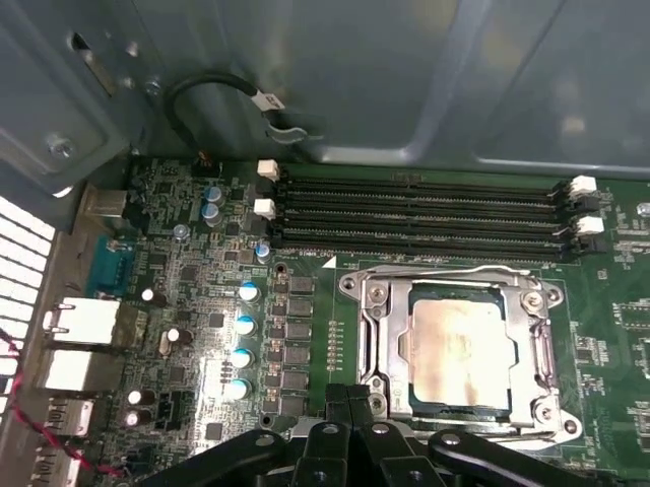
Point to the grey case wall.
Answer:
[406,81]

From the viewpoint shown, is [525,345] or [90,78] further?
[525,345]

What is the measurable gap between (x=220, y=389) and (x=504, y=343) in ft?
0.401

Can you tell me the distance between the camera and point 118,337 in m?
0.155

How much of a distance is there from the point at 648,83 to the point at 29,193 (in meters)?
0.226

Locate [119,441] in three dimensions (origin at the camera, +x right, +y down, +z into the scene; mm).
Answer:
(-83, 80, 164)

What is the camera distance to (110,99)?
14.0 centimetres

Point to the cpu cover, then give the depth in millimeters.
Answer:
(382, 340), 173 millimeters

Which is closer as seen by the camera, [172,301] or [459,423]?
[459,423]

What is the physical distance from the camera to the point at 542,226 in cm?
19.1

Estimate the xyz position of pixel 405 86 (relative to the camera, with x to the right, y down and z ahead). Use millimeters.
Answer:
(33, -63, 158)

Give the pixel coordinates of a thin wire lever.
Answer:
(436, 271)

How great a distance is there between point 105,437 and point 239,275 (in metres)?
0.086

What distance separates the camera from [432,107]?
0.547 ft

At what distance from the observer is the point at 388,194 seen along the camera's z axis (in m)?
0.197

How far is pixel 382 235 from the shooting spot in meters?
0.192

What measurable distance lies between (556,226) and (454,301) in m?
0.065

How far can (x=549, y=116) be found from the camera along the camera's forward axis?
0.543 ft

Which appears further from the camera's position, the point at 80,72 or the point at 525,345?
the point at 525,345

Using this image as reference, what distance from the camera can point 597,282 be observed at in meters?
0.186
